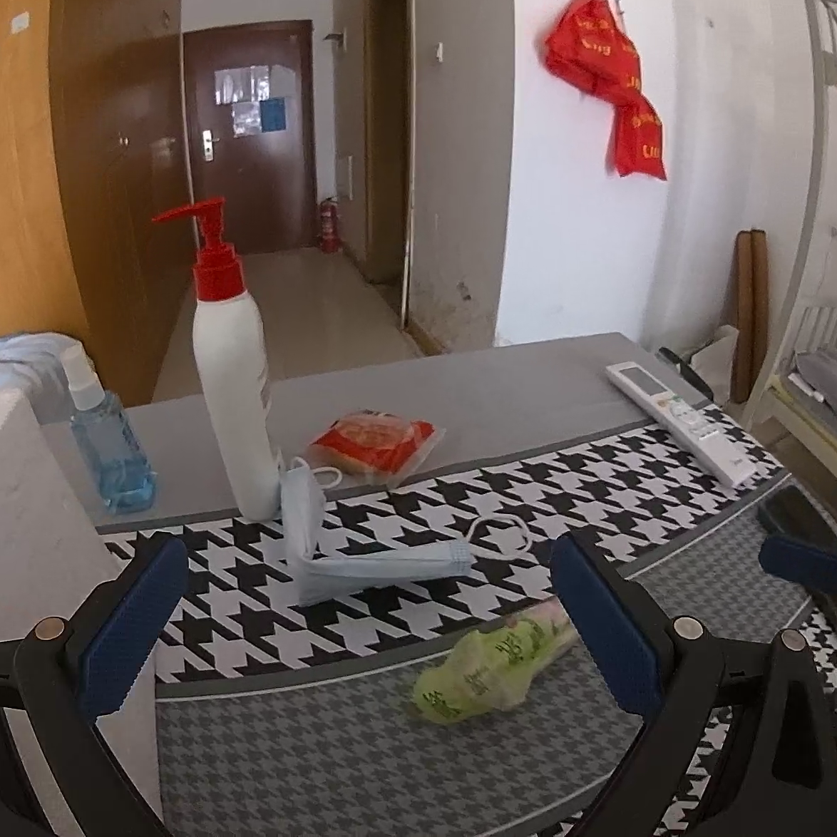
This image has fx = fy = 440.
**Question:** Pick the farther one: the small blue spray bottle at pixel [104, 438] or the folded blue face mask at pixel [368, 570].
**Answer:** small blue spray bottle

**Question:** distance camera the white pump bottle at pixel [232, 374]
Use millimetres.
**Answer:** 222

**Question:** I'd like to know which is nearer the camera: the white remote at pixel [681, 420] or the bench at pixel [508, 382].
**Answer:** white remote

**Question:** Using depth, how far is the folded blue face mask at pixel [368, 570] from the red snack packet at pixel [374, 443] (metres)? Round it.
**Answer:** 0.12

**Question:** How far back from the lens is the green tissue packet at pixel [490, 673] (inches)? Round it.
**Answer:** 6

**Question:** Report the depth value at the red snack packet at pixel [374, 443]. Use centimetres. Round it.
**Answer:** 31

